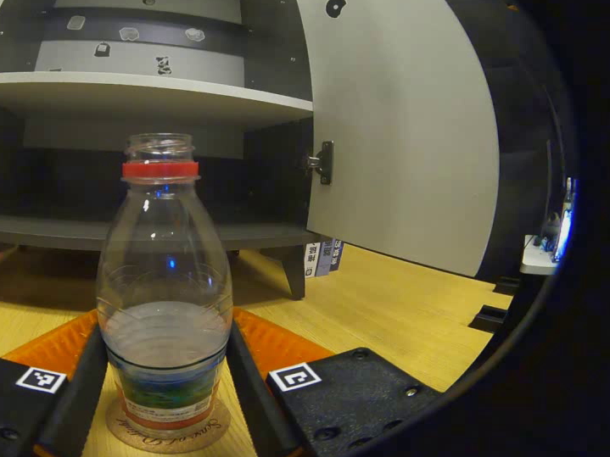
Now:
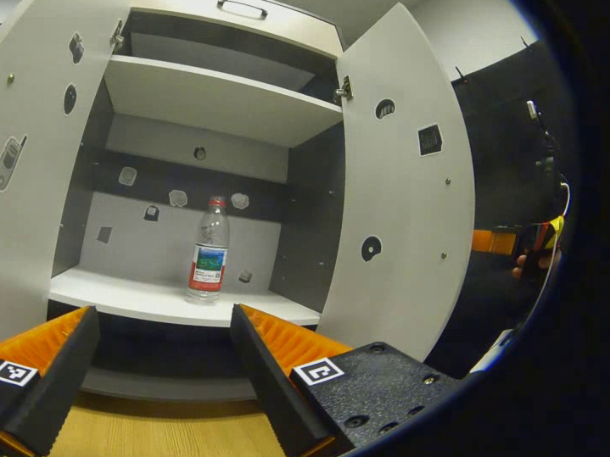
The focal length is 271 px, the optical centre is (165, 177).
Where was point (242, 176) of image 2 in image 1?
[194, 16]
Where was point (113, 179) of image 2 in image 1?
[61, 27]
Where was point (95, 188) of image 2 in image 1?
[43, 38]
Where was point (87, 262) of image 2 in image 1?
hidden
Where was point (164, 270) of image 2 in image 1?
hidden
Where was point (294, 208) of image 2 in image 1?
[253, 36]
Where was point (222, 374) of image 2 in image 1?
hidden
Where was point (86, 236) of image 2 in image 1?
hidden
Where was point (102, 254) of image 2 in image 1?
hidden
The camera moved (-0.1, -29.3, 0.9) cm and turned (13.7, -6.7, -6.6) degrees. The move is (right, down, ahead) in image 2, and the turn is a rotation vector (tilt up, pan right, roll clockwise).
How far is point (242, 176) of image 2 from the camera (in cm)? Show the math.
Match in image 1: (194, 16)
Lens distortion: too large to triangulate
Depth ≈ 63.1 cm
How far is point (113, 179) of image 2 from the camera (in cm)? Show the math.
Match in image 1: (61, 27)
Lens distortion: too large to triangulate
Depth ≈ 61.8 cm
